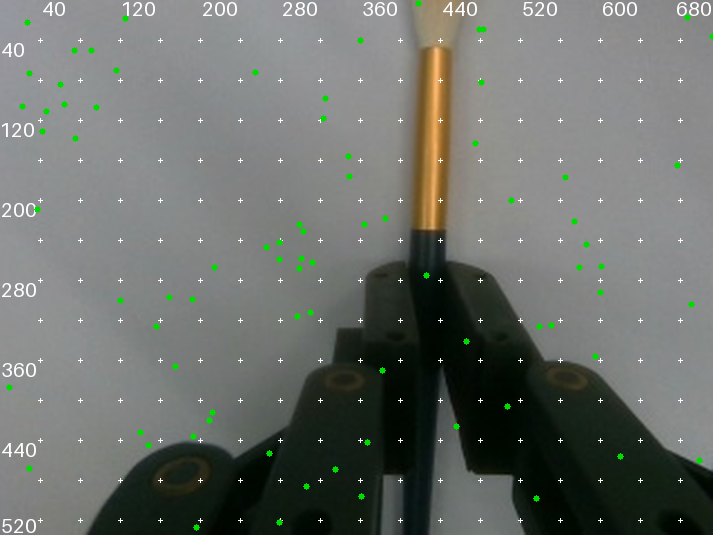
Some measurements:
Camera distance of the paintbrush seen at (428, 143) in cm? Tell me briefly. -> Roughly 10.3 centimetres from the viewpoint.
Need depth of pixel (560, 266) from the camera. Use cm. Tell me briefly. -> About 11.0 centimetres from the camera.
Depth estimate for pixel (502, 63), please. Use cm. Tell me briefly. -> Roughly 10.2 centimetres.
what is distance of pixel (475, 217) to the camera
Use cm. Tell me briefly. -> Looks like 10.8 centimetres.
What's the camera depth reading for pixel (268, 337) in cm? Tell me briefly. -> It's 11.9 centimetres away.
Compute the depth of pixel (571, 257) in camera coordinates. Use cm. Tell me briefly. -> The camera is 10.9 centimetres from pixel (571, 257).
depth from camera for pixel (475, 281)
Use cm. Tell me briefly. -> The depth is 8.7 centimetres.
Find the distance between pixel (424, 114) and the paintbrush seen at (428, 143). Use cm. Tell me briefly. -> Around 0.6 centimetres, point to point.
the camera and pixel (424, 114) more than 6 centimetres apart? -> Yes
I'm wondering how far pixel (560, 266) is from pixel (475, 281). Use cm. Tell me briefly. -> I get 3.4 centimetres.
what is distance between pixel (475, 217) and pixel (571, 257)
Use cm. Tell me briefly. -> Roughly 2.4 centimetres.
